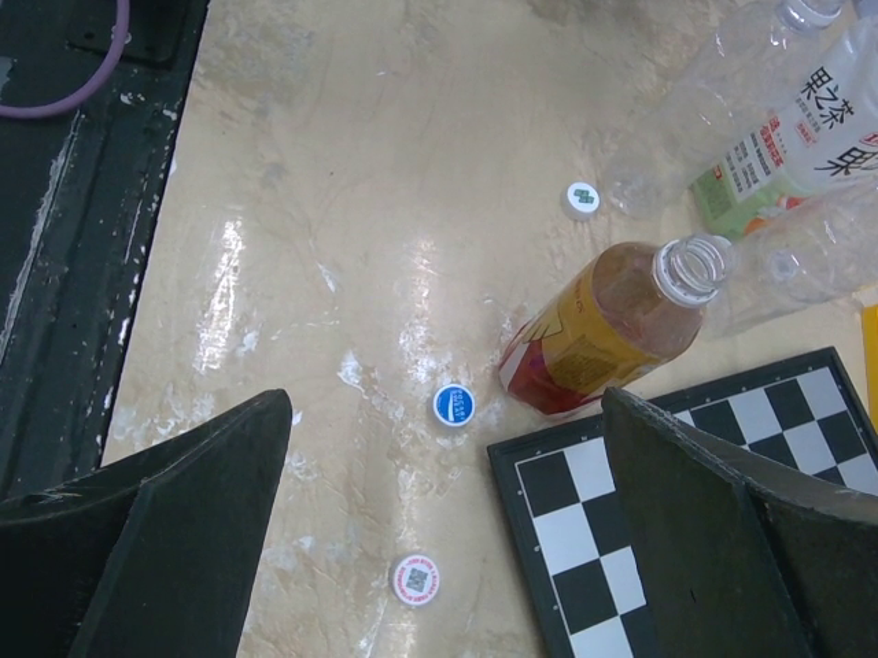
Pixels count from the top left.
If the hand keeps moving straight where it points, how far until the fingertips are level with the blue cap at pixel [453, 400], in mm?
116
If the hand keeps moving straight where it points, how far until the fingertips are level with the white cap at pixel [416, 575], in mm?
15
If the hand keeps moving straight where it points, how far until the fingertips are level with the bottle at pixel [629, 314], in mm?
89
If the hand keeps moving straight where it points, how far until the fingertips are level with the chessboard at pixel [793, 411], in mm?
139
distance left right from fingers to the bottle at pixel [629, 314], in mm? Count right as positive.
86
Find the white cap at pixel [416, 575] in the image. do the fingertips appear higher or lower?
Higher.
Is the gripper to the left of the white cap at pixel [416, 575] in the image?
No.
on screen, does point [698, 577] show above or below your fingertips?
Below.
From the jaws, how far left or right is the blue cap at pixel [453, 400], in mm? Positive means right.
4
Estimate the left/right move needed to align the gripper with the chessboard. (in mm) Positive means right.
267
